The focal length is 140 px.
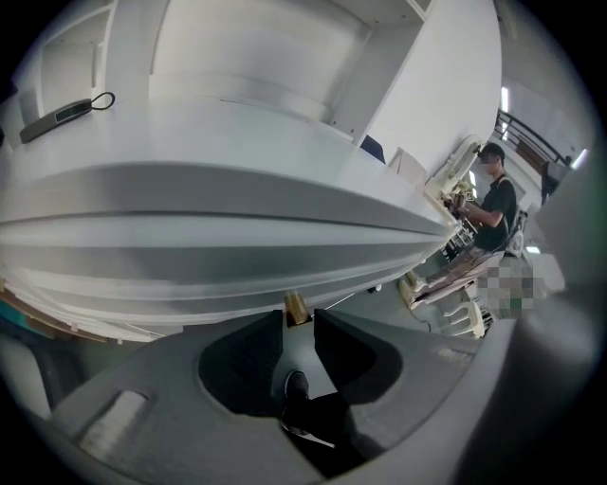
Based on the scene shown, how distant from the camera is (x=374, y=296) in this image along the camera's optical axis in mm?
985

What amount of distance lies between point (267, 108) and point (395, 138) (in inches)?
29.67

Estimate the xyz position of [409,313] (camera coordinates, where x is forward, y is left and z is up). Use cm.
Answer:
(100.5, -96.4, -64.9)

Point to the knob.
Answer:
(297, 305)

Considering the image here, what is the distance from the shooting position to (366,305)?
907 millimetres

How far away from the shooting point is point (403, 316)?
959 mm

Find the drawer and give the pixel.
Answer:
(209, 260)

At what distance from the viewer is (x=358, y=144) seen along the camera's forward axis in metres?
0.39

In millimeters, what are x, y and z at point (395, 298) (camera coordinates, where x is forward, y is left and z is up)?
(1048, -813, -507)

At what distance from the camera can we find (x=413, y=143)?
2.179ft

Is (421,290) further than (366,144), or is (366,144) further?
(421,290)

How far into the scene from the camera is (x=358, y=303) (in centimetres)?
89.4

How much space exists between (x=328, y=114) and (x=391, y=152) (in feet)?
1.62

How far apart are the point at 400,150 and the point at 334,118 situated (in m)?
0.53

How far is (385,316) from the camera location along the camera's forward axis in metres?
0.90

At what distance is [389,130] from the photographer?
0.57 m

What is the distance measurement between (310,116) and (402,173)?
689mm
